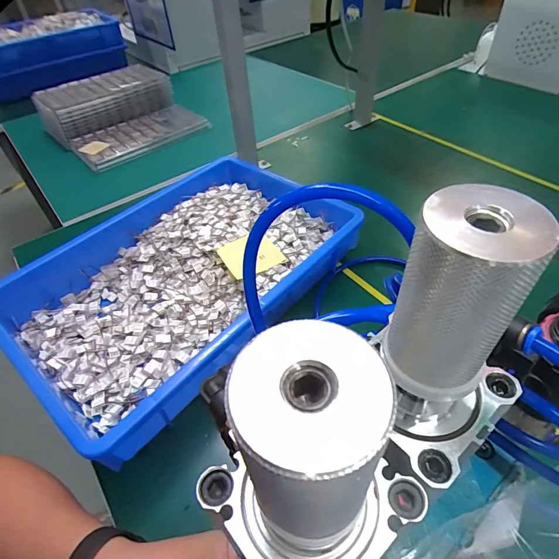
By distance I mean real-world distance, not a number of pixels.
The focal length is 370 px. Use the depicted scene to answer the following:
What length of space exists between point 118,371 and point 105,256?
196 millimetres

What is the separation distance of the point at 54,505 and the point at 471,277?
1.273ft

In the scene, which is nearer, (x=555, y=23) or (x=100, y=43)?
(x=555, y=23)

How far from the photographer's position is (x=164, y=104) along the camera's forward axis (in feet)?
3.016

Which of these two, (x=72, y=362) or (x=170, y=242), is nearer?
(x=72, y=362)

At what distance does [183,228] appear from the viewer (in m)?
0.571

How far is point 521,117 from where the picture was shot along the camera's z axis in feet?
3.058

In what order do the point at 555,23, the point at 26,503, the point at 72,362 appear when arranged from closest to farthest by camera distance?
1. the point at 26,503
2. the point at 72,362
3. the point at 555,23

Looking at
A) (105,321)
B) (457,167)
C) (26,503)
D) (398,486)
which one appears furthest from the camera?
(457,167)

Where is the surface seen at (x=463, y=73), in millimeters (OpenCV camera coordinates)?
(566, -632, 1142)

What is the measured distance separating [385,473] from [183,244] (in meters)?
0.492

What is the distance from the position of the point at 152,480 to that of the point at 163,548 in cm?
10.9

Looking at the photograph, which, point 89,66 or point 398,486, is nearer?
point 398,486

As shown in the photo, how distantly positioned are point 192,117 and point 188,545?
898mm

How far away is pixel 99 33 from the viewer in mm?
1105

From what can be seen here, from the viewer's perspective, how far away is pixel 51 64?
3.401 ft

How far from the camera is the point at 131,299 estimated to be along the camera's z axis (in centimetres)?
52.3

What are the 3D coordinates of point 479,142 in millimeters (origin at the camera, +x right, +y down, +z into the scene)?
(525, -360, 978)

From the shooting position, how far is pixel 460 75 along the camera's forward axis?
3.721ft

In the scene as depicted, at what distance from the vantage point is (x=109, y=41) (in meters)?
1.139

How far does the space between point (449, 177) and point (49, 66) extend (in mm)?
1109

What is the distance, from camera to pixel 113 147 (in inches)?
33.43

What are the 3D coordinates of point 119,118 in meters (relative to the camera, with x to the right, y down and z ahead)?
(-0.382, -0.384, 0.889)
